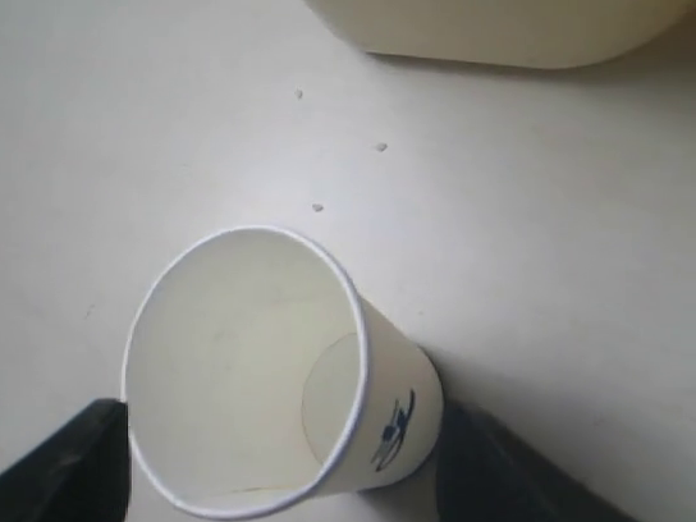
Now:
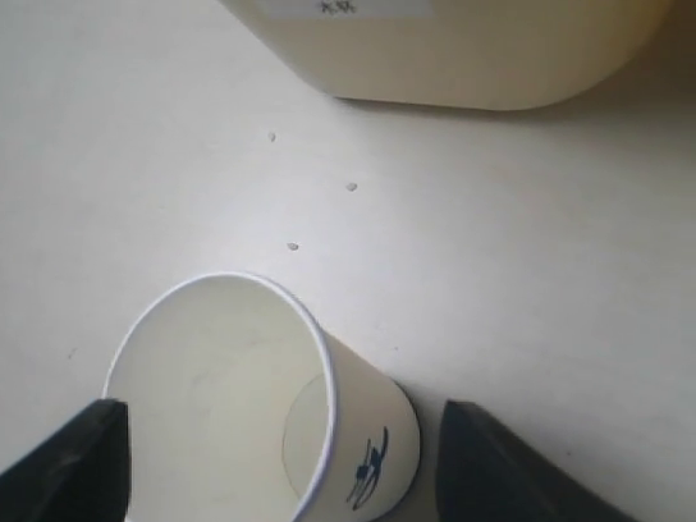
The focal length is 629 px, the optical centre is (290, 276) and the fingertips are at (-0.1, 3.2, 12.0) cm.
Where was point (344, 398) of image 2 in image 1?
[375, 361]
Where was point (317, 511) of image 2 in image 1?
[340, 474]
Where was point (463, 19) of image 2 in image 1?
out of view
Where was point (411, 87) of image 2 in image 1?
[449, 44]
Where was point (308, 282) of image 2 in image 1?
[334, 242]
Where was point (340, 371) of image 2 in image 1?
[372, 330]
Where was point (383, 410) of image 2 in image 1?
[408, 374]
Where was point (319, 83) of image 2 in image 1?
[350, 38]
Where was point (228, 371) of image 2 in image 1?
[251, 329]
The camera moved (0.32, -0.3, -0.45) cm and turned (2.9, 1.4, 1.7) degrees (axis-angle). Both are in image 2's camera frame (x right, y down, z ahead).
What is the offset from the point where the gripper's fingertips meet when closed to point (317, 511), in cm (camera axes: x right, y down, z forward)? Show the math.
In image 1: (340, 474)
Lens distortion: small
Corrected for the turn = (340, 474) rotated by (-2.9, -1.4, -1.7) degrees = (332, 508)
Parallax in x = 332 − 317 = 15 px
Pixels from centre = 332 − 290 = 42 px
Depth = (focal length × move right − pixels from centre × move ahead) / parallax = (629 × 0.32 − 42 × (-0.45)) / 15 = (201.28 − (-18.9)) / 15 = 220.18 / 15 = 14.7 cm
Right of the camera = (x − centre x) × depth / focal length = (317 − 290) × 14.7 / 629 = 0.6 cm
Down from the camera = (y − centre y) × depth / focal length = (511 − 276) × 14.7 / 629 = 5.5 cm
From the fingertips = (right, down, depth) − fingertips = (0.6, 5.5, 14.7) − (-0.1, 3.2, 12.0) = (0.7, 2.3, 2.7) cm
Would closing now pinch that exact spot? no
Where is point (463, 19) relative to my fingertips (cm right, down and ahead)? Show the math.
In image 1: out of view, so can't triangulate
Depth ≈ 18.5 cm
Right of the camera = (x − centre x) × depth / focal length = (463 − 290) × 18.5 / 629 = 5.1 cm
Down from the camera = (y − centre y) × depth / focal length = (19 − 276) × 18.5 / 629 = -7.6 cm
From the fingertips = (right, down, depth) − fingertips = (5.1, -7.6, 18.5) − (-0.1, 3.2, 12.0) = (5.2, -10.8, 6.5) cm
Would closing now pinch that exact spot? no
